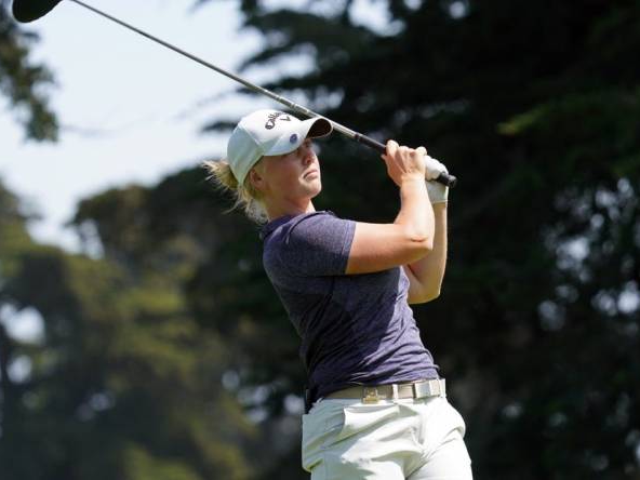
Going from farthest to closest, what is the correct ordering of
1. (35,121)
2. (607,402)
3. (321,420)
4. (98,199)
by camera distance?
(98,199)
(607,402)
(35,121)
(321,420)

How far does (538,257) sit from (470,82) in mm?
2924

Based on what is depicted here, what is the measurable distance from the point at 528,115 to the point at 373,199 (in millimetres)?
1655

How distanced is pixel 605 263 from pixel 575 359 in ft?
2.80

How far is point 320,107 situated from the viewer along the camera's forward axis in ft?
88.9

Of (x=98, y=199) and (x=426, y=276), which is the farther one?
(x=98, y=199)

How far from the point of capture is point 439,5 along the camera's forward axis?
2680 centimetres

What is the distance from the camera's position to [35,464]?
75.3 meters

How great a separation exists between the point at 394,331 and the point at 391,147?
56cm

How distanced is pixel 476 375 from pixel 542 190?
4.94 meters

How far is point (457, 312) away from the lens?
2535 cm

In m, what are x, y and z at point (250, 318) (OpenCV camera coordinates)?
(-0.55, 0.61, 26.52)

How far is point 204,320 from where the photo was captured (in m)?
50.0

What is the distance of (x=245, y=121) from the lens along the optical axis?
9456 millimetres

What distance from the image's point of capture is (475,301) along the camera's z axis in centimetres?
2449

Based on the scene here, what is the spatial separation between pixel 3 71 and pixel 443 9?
678 centimetres

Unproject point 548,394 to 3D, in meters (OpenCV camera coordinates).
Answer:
(1.67, 1.12, 24.67)

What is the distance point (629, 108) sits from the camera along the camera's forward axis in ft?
72.1

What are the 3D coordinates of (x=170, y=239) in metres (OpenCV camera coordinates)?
(-1.88, -0.01, 42.64)

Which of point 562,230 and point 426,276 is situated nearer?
point 426,276

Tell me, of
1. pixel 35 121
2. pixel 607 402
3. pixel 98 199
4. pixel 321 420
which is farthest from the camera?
pixel 98 199

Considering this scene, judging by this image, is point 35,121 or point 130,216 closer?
point 35,121

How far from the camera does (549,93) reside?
24.5 metres
